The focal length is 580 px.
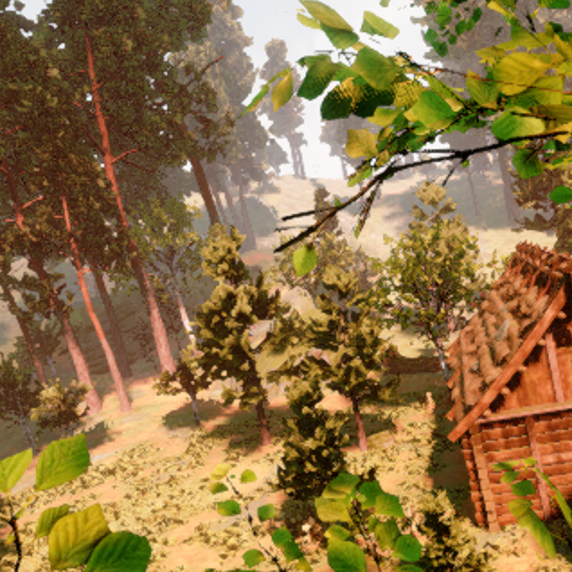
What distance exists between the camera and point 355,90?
3.69 metres

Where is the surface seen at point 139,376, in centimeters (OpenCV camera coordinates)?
(-1417, 918, 5878)

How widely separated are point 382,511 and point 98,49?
55.6 meters

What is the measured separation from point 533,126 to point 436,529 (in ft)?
45.2

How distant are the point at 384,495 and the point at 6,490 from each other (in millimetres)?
1810

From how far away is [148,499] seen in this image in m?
27.3

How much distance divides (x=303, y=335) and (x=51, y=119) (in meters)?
26.1

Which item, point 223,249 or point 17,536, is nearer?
point 17,536

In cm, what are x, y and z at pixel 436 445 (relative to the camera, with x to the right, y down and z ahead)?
(703, 740, 2566)

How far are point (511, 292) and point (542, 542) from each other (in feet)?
65.0

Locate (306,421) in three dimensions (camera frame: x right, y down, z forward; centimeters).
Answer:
(84, 492, 2053)

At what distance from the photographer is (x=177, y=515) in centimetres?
2613

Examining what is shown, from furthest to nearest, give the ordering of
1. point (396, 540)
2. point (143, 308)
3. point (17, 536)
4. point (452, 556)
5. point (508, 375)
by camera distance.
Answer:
1. point (143, 308)
2. point (508, 375)
3. point (452, 556)
4. point (396, 540)
5. point (17, 536)

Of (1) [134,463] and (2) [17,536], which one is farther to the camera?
(1) [134,463]

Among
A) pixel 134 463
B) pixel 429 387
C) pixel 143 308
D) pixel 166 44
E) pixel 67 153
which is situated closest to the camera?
pixel 134 463

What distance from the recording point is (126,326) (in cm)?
7026

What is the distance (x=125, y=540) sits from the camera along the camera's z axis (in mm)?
2168

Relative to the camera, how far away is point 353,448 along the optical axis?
1080 inches

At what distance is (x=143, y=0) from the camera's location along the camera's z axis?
5152 cm

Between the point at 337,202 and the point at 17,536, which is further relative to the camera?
the point at 337,202

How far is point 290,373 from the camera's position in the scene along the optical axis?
94.5 feet

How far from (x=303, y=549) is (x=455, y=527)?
765 centimetres

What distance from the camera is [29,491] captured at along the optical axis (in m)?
34.5
